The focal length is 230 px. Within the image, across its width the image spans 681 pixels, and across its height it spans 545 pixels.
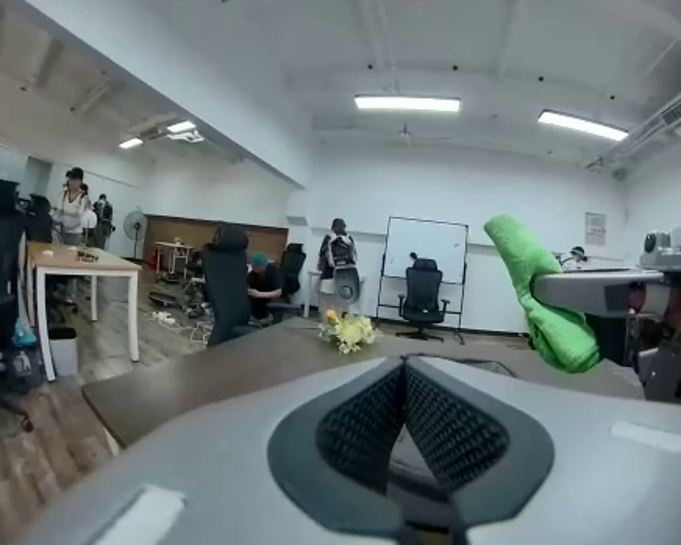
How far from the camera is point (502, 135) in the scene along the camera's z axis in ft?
8.442

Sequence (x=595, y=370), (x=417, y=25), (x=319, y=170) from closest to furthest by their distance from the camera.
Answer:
(x=595, y=370), (x=417, y=25), (x=319, y=170)

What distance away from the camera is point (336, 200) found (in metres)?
3.882

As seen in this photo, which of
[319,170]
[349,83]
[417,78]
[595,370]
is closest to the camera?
[595,370]

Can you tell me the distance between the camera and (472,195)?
3.117 meters

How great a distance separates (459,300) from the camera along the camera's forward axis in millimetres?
3167

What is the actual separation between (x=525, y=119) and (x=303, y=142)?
3382 millimetres

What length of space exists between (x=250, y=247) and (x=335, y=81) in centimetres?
318.8

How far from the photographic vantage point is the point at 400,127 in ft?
10.231

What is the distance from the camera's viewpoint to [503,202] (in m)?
2.940

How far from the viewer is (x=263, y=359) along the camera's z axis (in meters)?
0.611

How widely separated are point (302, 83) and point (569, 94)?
355.4cm

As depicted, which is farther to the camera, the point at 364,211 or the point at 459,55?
the point at 364,211

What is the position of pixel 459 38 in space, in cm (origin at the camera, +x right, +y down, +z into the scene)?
(107.4, -239.9, 149.2)

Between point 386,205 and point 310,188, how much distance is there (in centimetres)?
136.8

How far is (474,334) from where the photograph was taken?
3.207 m

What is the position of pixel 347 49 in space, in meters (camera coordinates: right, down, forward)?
(-0.070, -2.535, 2.043)

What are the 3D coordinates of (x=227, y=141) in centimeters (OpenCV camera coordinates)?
(-132.7, -140.4, 238.0)

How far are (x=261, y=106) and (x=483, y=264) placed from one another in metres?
3.791

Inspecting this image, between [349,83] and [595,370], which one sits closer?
[595,370]

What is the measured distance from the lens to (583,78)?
118.2cm

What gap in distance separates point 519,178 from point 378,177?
2.335m

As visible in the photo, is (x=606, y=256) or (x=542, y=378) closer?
(x=542, y=378)
